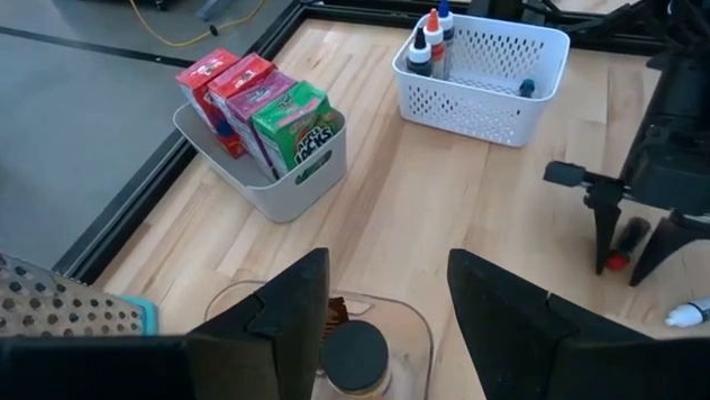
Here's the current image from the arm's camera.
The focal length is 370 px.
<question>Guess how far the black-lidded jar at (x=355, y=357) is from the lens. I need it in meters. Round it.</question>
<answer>0.24 m</answer>
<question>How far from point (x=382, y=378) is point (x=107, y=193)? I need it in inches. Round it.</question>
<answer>75 in</answer>
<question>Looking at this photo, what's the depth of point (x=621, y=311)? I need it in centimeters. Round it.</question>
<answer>34 cm</answer>
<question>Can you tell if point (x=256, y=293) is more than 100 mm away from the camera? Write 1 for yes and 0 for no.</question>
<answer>0</answer>
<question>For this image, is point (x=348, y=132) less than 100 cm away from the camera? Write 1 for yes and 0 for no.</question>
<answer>1</answer>
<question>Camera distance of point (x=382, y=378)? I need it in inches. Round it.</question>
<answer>9 in</answer>
